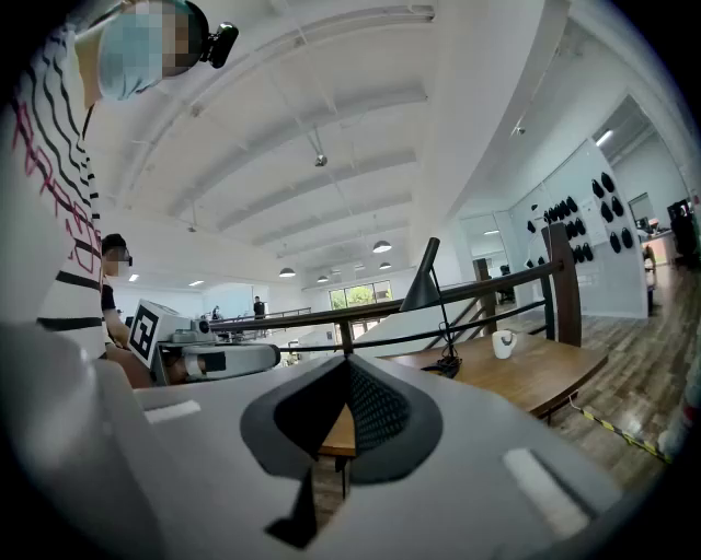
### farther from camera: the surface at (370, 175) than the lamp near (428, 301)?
Yep

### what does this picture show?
a gripper's-eye view of a large white room with people on the left, a wooden table by a railing, and dark shoe-like items hanging on a wall to the right.

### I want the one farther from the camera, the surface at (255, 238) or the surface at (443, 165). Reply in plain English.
I'd go with the surface at (255, 238).

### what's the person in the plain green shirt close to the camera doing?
their top is actually white with black stripes, and they're just standing there

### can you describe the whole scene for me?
it's a fisheye view of a big bright indoor space with a curved white ceiling, hanging lights and wood-look flooring. a gripper fills the bottom of the view, with a wooden table behind it holding a white cup and a black lamp next to a dark railing. someone in a striped top and a face mask stands close by on the left, with another person in dark clothes behind them.

